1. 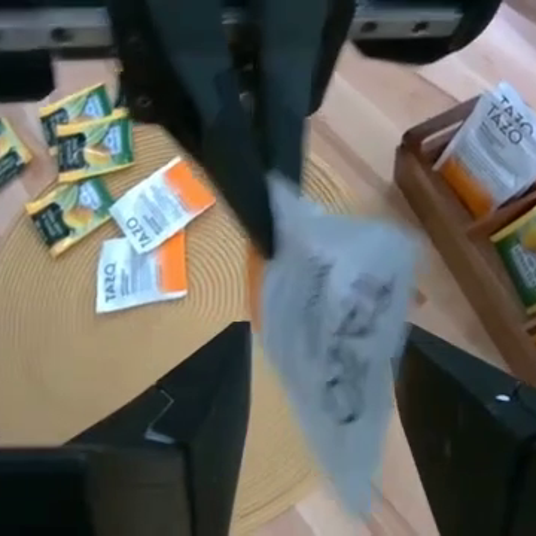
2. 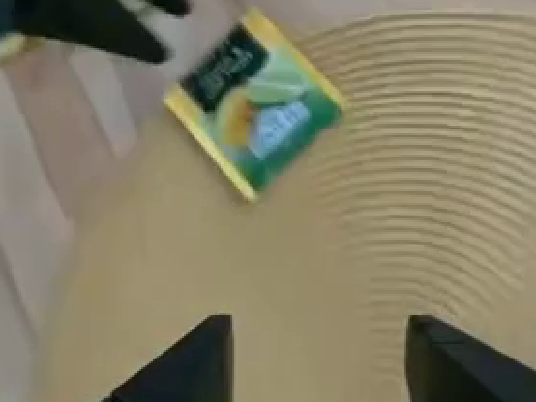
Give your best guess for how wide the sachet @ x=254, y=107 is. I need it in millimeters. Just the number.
67
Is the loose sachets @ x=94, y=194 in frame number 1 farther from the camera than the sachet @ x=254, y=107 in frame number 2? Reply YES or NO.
YES
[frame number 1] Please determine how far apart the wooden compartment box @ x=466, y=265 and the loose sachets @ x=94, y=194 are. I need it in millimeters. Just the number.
330
